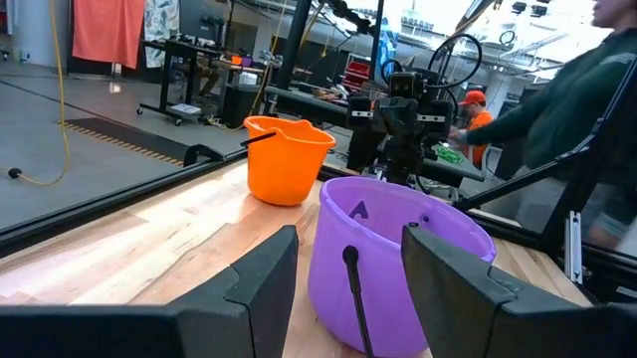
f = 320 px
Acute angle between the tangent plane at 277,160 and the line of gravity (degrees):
13
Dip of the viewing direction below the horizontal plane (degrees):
19
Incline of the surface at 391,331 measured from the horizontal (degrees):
83
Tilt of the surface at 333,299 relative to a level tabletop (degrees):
83
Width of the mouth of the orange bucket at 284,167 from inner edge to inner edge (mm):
155
